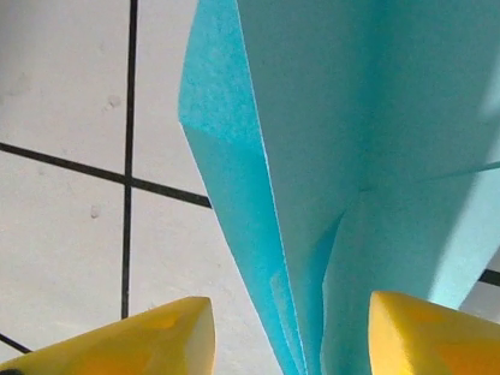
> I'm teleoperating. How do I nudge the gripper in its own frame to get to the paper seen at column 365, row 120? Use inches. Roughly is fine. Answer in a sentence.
The move is 1in to the right, 1in up and 2in forward.
